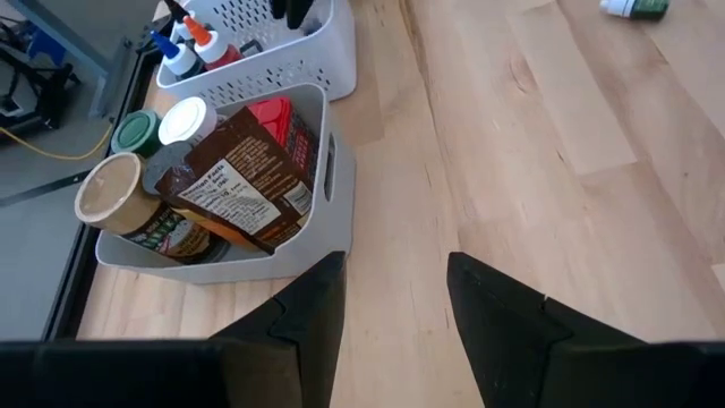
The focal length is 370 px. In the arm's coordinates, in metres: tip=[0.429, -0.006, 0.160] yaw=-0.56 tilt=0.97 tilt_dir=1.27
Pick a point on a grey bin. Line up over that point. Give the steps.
Grey bin: pixel (323, 215)
Where the gripper would land: (468, 364)
Offset right in the picture ≈ -0.076 m
Offset up in the picture ≈ 0.087 m
Picture right, in the arm's axes = (cos(yaw), sin(yaw)) = (cos(-0.56), sin(-0.56)) = (0.847, -0.531)
Picture up, in the arm's axes = (-sin(yaw), cos(yaw)) = (0.531, 0.847)
Move = offset right · picture right + offset up · picture up = -0.076 · (0.847, -0.531) + 0.087 · (0.531, 0.847) = (-0.018, 0.114) m
Goal = tip + move = (0.429, -0.006) + (-0.018, 0.114) = (0.411, 0.108) m
Distance to move = √((-0.018)² + 0.114²) = 0.115 m
Lined up before the move (within 0.02 m)? 0.115 ≥ 0.02, so no
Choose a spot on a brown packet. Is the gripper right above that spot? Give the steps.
Brown packet: pixel (241, 180)
Where the gripper would land: (468, 364)
Offset right in the picture ≈ -0.125 m
Offset up in the picture ≈ 0.109 m
Picture right, in the arm's axes = (cos(yaw), sin(yaw)) = (cos(-0.56), sin(-0.56)) = (0.847, -0.531)
Picture up, in the arm's axes = (-sin(yaw), cos(yaw)) = (0.531, 0.847)
Move = offset right · picture right + offset up · picture up = -0.125 · (0.847, -0.531) + 0.109 · (0.531, 0.847) = (-0.048, 0.159) m
Goal = tip + move = (0.429, -0.006) + (-0.048, 0.159) = (0.381, 0.153) m
Distance to move = √((-0.048)² + 0.159²) = 0.166 m
Lined up (within 0.02 m)? 0.166 ≥ 0.02, so no
